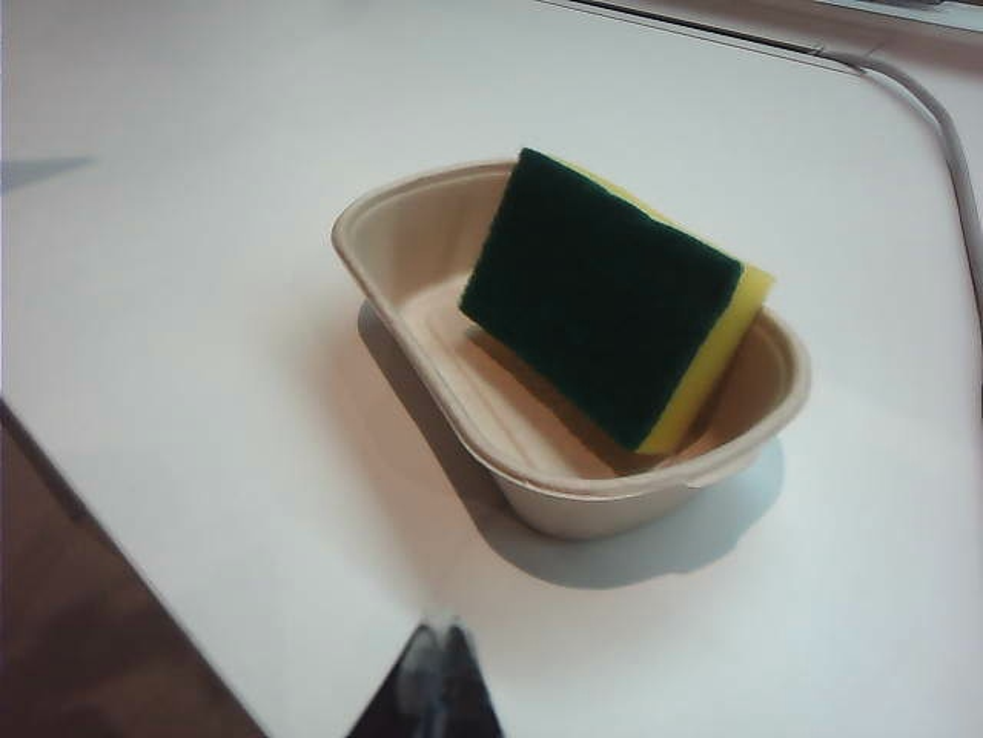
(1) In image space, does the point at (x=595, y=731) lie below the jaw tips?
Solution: Yes
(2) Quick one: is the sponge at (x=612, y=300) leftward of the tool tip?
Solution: No
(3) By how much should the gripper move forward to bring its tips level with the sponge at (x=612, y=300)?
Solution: About 15.4 cm
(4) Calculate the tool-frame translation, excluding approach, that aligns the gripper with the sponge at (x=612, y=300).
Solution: 4.4 cm right, then 2.4 cm down
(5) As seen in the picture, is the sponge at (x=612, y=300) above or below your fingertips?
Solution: Above
